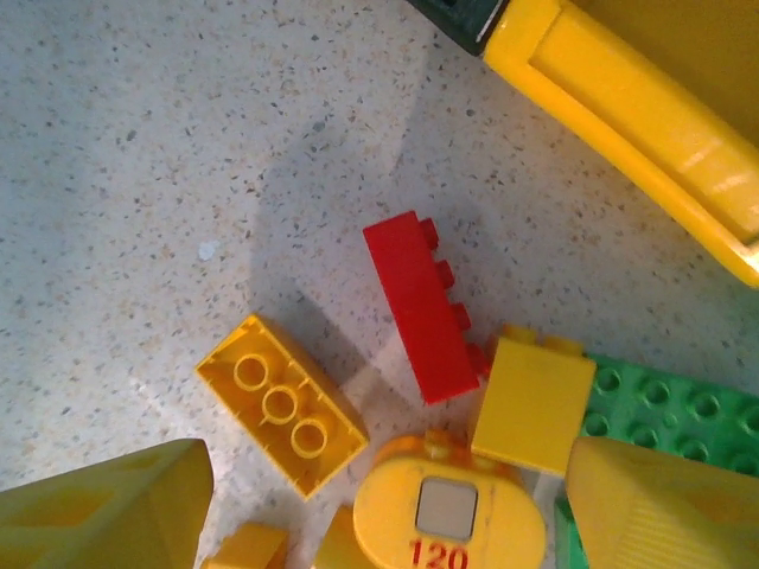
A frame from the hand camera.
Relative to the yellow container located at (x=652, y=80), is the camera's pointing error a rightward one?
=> no
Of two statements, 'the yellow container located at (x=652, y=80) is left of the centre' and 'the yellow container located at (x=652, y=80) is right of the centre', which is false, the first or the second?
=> the first
